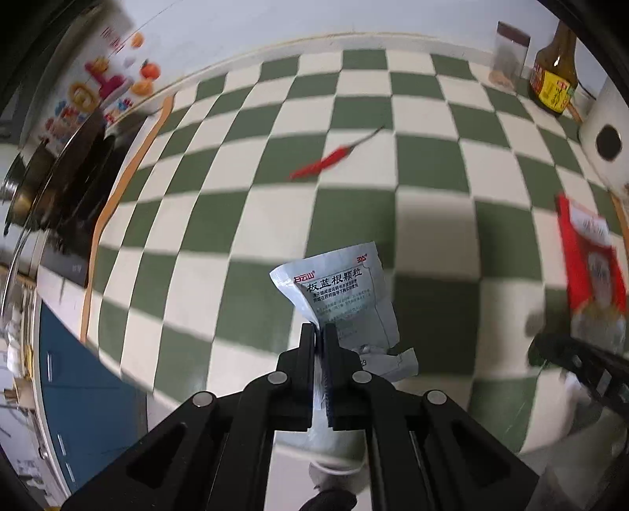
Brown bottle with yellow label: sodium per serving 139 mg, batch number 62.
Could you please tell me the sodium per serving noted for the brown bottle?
The sodium per serving noted for the brown bottle is 139 mg.
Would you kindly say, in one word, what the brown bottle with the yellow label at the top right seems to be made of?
Glass
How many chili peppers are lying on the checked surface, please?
Just one
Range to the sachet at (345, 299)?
0.116 m
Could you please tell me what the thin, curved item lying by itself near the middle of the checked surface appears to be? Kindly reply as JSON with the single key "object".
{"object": "red chili pepper"}
